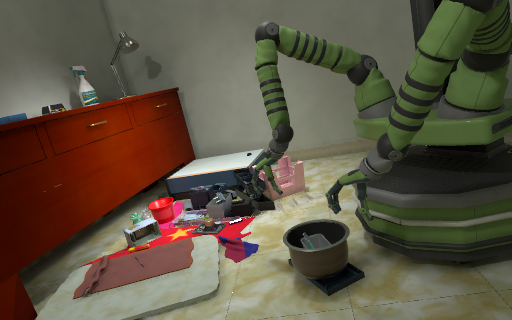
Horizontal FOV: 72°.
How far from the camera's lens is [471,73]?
1006 mm

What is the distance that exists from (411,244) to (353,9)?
69.88 inches

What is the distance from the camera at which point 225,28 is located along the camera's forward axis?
8.565 ft

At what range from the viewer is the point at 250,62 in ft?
8.65

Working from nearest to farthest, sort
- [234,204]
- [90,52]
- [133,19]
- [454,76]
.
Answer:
[454,76] → [234,204] → [90,52] → [133,19]

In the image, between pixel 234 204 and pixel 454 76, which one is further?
pixel 234 204

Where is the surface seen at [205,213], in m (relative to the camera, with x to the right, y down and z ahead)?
(-0.300, 0.318, 2.087)

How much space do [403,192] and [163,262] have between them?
3.460ft

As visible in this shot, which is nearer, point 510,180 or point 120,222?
point 510,180

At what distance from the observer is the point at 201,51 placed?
270.9 centimetres

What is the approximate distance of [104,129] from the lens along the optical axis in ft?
6.36

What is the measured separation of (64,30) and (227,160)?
4.640 ft

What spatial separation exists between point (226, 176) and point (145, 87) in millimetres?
1197

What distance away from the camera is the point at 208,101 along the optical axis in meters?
2.81

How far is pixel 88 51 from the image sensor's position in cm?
257.3

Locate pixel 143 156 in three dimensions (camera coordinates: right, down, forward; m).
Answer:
(-0.716, -0.022, 2.236)

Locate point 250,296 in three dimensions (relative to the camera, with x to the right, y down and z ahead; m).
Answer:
(-0.019, 0.473, 1.219)

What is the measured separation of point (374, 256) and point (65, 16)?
2.47m

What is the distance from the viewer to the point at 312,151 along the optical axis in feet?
8.87

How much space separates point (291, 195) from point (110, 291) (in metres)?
1.07

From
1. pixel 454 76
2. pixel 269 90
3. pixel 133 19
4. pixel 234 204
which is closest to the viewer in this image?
pixel 454 76

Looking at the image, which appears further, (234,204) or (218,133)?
(218,133)

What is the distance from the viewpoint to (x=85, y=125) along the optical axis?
1.81 m
